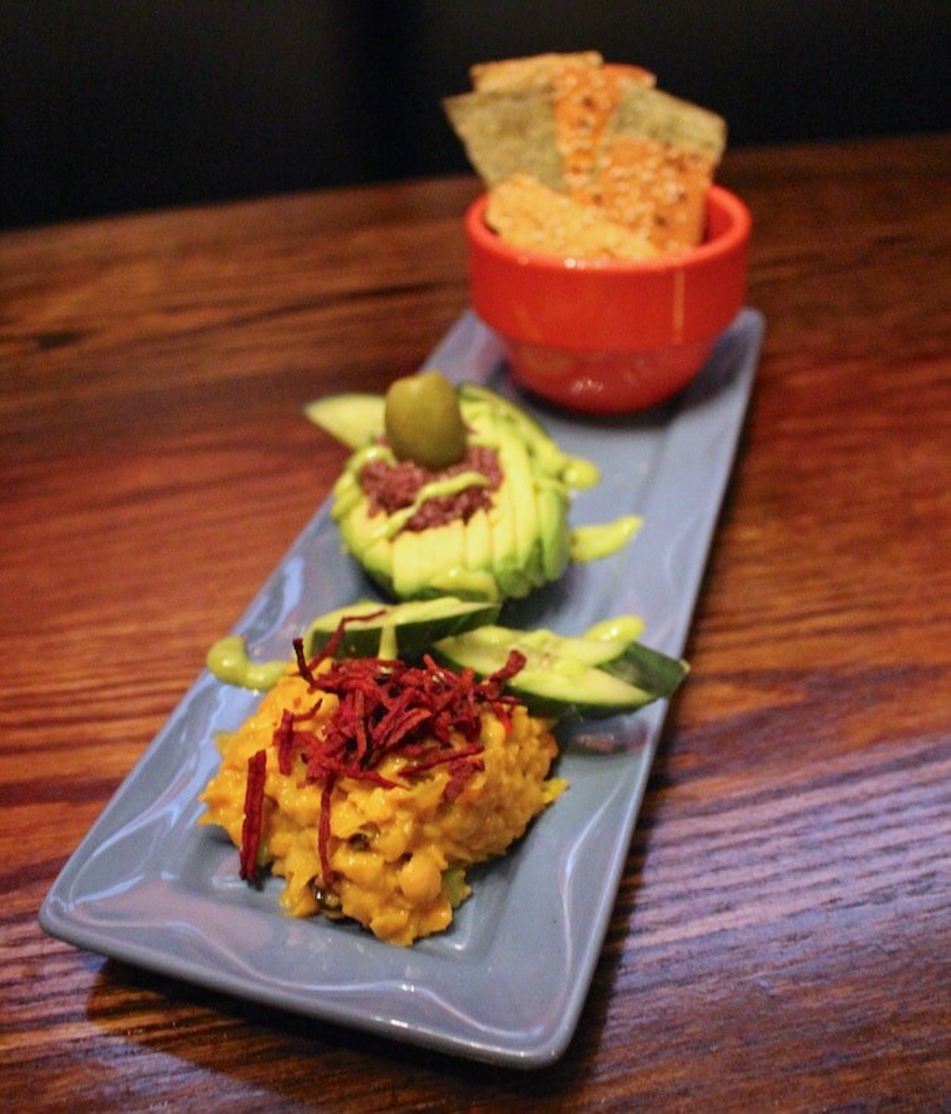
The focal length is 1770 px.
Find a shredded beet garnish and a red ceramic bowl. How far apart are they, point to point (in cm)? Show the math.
Shredded beet garnish: at (381, 730), depth ~ 41.9 cm
Red ceramic bowl: at (612, 311), depth ~ 58.7 cm
Difference across the image ~ 14.0 cm
Depth difference = 58.7 - 41.9 = 16.8 cm
Straight-line distance = sqrt(difference across the image**2 + depth difference**2) = sqrt(14.0**2 + 16.8**2) = 21.9 cm
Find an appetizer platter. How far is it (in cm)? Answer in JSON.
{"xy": [461, 629], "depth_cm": 45.5}
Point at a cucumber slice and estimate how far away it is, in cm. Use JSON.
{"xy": [565, 671], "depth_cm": 45.5}
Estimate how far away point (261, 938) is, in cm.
41.3
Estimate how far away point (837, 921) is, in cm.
43.2
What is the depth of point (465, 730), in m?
0.428
